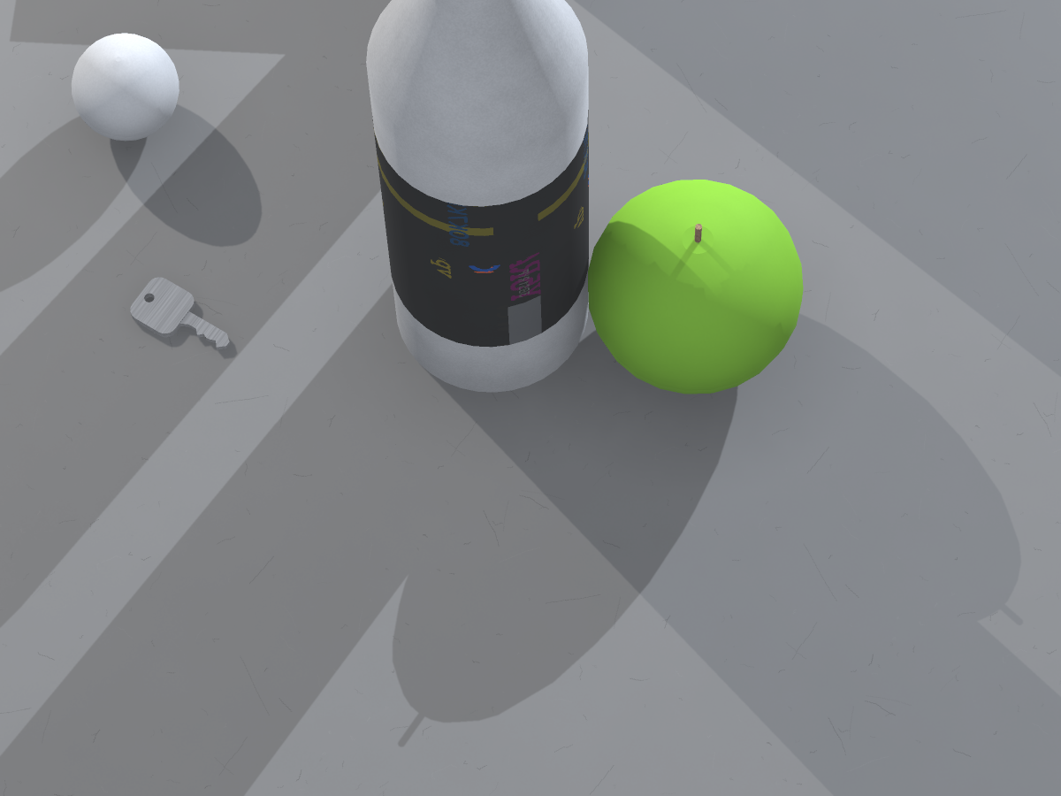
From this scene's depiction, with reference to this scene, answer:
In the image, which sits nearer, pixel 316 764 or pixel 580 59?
pixel 580 59

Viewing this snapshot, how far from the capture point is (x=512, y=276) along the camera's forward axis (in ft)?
3.903

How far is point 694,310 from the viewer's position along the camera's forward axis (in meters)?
1.211

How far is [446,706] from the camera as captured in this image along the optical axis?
4.001 feet

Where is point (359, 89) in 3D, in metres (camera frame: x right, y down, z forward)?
(-0.070, -0.125, 1.334)

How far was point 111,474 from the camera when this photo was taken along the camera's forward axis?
1262 mm

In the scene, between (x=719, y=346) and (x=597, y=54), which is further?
(x=597, y=54)

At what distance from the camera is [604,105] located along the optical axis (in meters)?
1.329

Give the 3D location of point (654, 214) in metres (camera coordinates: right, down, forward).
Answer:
(0.046, -0.069, 1.226)

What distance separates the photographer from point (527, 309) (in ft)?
3.994

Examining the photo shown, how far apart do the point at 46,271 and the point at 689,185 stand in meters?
0.261

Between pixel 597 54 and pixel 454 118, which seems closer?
pixel 454 118

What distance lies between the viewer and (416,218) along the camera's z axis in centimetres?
116.3

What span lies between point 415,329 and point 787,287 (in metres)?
0.143

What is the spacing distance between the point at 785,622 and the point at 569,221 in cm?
17.6

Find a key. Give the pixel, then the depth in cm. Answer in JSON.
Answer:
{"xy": [172, 312], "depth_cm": 128.8}

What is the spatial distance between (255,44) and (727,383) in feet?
0.840

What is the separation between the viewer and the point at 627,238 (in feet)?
4.020
